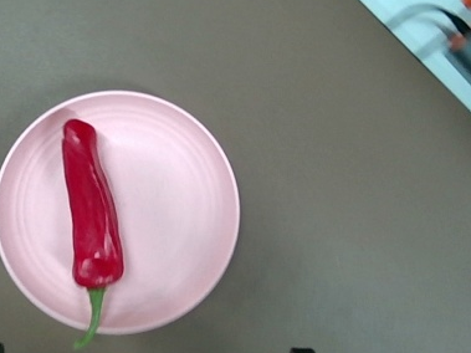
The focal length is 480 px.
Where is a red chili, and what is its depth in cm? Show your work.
Location: (91, 208)
Endpoints: (72, 233), (118, 230)
Apparent size = √((118 - 72)² + (233 - 230)²) = 46 px
Real size ≈ 3.6 cm
Depth = focal length × real size / apparent size = 480 × 3.6 / 46 = 37.6 cm
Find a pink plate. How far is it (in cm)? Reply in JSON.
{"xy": [174, 199], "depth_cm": 41.5}
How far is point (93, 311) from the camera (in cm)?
39.3
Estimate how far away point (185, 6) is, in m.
0.404
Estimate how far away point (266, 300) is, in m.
0.443
